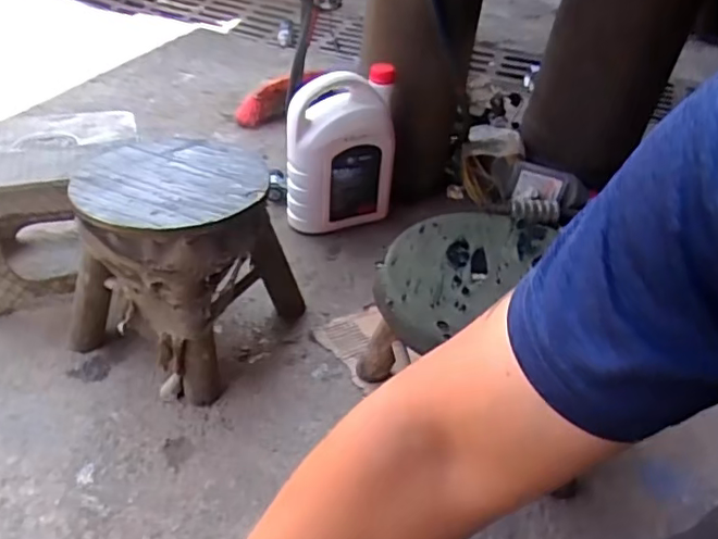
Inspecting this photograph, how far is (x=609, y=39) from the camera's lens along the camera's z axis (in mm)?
1172

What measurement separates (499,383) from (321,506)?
0.417 ft

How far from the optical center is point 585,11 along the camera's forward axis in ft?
3.659

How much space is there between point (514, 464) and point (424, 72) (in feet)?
3.561

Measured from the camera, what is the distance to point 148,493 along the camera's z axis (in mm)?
736

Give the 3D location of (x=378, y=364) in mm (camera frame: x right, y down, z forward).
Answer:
(26, 129, 855)

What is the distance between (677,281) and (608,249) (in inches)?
1.24

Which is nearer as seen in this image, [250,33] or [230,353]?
[230,353]

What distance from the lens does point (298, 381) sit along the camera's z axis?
903 millimetres

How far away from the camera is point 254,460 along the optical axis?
780mm

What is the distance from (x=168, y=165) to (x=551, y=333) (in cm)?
69.4

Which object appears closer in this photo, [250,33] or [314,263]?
[314,263]

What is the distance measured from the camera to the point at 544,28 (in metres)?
2.630

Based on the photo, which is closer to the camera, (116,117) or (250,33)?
(116,117)

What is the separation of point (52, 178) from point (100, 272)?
15.8cm

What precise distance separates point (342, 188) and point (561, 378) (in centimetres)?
94.0

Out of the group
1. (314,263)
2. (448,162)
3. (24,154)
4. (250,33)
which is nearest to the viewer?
(24,154)

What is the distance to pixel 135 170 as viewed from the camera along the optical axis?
84.4 cm

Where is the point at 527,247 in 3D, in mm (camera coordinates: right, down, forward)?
(201, -27, 752)

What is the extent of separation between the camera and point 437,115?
1347 mm

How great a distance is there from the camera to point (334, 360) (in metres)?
0.940

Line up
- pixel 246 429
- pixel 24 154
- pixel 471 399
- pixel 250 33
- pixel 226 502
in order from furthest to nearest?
pixel 250 33 → pixel 24 154 → pixel 246 429 → pixel 226 502 → pixel 471 399

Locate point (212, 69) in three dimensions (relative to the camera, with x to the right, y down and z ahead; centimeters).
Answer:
(-44.5, -61.1, 191.7)
